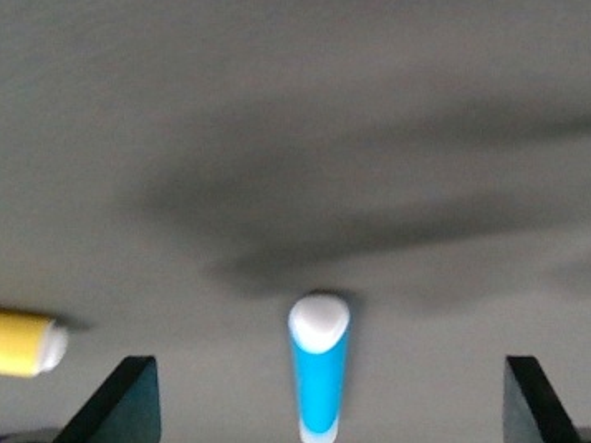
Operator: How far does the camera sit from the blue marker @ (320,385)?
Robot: roughly 19.1 centimetres
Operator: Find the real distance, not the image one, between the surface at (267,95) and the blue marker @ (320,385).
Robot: roughly 11.4 centimetres
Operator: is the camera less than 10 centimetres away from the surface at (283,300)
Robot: no
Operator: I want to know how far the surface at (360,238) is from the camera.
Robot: roughly 13.8 centimetres
